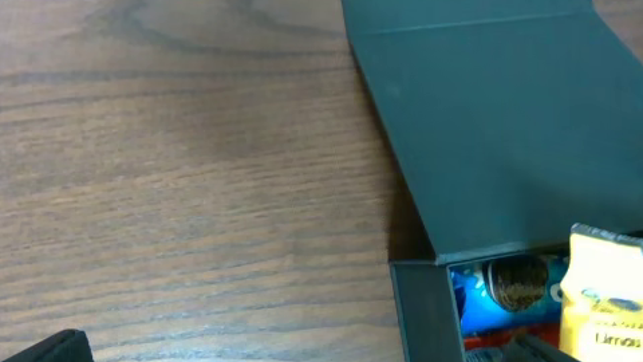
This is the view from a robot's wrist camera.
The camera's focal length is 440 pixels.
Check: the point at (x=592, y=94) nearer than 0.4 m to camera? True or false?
true
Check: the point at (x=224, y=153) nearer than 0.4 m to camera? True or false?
true
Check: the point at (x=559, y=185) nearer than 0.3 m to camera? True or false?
true
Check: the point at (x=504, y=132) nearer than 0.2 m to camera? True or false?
false
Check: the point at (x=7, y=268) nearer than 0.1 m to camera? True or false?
false
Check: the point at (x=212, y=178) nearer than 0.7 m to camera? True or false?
true
